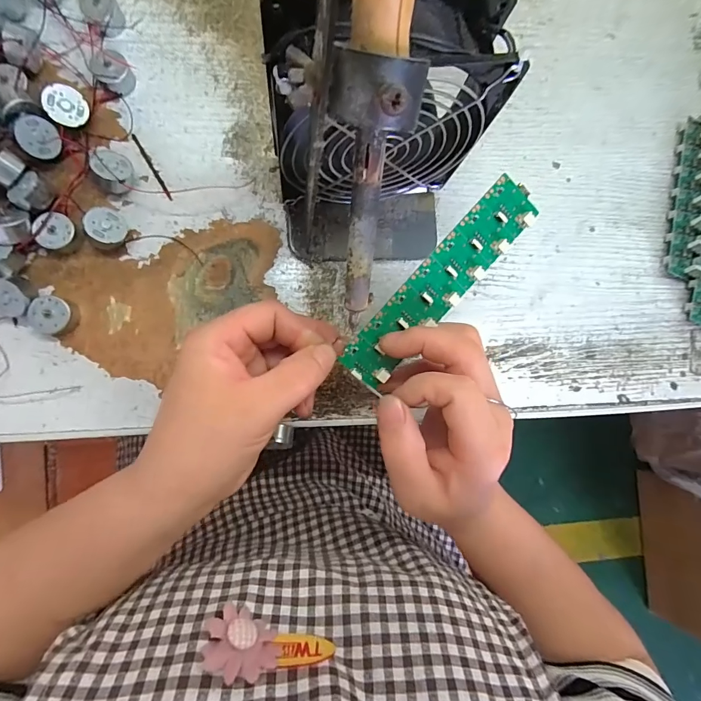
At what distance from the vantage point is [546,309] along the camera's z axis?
0.296 m

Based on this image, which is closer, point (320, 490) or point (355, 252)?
point (355, 252)

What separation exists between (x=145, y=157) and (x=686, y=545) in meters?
1.272

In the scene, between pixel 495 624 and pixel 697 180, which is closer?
pixel 495 624

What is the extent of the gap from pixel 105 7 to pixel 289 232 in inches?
7.57

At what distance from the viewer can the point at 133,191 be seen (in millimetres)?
261

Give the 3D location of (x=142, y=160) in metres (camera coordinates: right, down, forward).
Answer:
(-0.145, -0.132, 0.264)

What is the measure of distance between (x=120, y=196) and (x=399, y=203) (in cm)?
19.6

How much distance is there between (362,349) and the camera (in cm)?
21.6

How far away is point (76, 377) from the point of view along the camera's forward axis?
24.8 centimetres

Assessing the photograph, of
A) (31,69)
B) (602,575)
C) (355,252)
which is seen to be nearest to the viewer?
(355,252)

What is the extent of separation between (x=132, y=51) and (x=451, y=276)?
0.904 ft

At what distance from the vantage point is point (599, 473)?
1.020 metres

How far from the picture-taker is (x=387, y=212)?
283 millimetres

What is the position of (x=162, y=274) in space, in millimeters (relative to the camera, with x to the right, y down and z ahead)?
(-128, -52, 260)

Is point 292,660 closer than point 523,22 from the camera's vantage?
Yes

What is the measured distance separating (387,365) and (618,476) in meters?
1.112

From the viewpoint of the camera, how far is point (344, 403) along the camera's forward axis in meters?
0.269

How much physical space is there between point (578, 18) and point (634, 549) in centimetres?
118.1

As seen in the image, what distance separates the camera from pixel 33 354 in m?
0.246

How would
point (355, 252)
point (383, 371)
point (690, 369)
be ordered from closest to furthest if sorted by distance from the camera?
point (355, 252) → point (383, 371) → point (690, 369)

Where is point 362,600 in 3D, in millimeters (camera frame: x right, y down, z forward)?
(7, 143, 217)

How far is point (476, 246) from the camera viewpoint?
208mm
